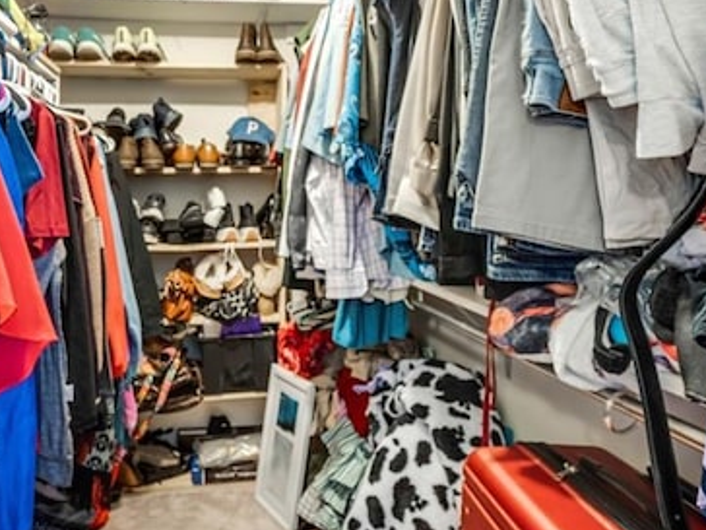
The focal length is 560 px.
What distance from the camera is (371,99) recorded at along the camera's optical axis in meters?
1.30

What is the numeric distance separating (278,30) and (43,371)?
7.00 feet

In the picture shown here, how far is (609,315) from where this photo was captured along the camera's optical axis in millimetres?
888

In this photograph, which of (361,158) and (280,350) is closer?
(361,158)

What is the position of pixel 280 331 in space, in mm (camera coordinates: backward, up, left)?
(-2441, -279, 328)

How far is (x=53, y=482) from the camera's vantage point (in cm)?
106

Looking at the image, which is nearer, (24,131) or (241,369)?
(24,131)

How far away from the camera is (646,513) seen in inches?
35.3

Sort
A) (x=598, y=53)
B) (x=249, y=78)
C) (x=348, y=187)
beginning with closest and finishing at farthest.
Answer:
(x=598, y=53), (x=348, y=187), (x=249, y=78)

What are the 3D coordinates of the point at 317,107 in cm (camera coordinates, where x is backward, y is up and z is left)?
(-152, 44, 10)

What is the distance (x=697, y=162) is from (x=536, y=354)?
443mm

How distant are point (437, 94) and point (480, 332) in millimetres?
824

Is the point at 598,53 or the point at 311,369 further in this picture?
the point at 311,369

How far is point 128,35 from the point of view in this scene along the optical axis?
7.28ft

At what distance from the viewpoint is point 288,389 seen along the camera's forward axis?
2.34 metres

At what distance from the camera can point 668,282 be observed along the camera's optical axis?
0.75 metres

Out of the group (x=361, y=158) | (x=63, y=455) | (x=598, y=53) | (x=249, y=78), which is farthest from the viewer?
(x=249, y=78)

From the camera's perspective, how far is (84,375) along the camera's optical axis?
42.6 inches

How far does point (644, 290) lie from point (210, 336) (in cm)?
204

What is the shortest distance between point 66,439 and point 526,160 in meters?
0.92

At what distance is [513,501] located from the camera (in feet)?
3.10

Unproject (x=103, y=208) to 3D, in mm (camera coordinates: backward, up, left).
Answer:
(-1361, 144, 645)

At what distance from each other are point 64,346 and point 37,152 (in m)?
0.40
